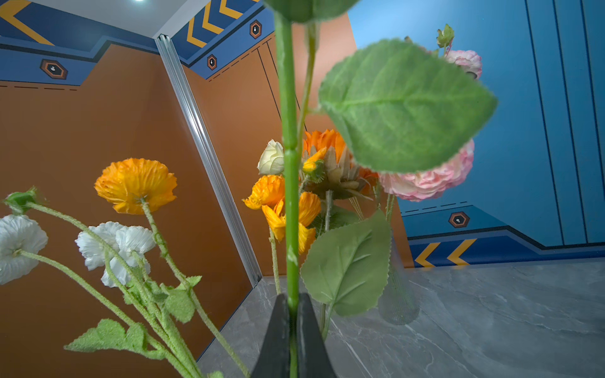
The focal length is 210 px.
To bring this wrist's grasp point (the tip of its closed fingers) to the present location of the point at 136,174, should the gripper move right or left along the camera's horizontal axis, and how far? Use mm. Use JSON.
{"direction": "left", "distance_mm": 137}

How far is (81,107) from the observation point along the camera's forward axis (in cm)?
54.1

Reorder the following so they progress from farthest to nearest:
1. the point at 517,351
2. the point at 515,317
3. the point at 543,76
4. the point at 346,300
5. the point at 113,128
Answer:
the point at 113,128 > the point at 543,76 > the point at 515,317 > the point at 517,351 > the point at 346,300

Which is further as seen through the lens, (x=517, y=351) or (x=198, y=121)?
(x=198, y=121)

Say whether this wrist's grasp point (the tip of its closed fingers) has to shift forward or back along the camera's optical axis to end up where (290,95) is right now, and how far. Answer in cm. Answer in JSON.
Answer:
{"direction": "back", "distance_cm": 3.3}

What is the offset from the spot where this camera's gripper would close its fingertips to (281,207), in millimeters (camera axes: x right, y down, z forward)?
(-11, -31, 90)

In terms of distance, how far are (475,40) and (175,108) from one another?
894mm

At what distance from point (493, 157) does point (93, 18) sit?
1.137 m

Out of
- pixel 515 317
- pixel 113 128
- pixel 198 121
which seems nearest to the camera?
pixel 515 317

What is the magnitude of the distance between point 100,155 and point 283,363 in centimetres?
71.7

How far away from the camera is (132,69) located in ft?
2.200

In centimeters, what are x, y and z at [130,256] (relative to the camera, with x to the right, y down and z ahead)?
(-19.0, 8.0, 24.5)

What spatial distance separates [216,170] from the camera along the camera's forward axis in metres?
0.842

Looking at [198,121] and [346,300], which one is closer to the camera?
[346,300]

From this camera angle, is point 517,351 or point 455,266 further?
point 455,266

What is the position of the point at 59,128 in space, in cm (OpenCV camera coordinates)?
(-55.2, -11.8, 49.6)

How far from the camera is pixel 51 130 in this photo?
486 mm

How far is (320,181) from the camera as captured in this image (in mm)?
181

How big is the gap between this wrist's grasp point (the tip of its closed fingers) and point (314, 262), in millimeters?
81

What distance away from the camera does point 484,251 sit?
571 mm

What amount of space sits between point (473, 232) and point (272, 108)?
2.208ft

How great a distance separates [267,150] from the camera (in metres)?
0.433

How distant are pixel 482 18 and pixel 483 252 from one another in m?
0.530

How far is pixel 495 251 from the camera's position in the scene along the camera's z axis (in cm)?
56.1

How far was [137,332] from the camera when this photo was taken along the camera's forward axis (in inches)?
6.79

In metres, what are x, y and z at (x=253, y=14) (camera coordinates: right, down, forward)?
(-0.125, -0.478, 0.643)

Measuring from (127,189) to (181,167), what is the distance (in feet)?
2.029
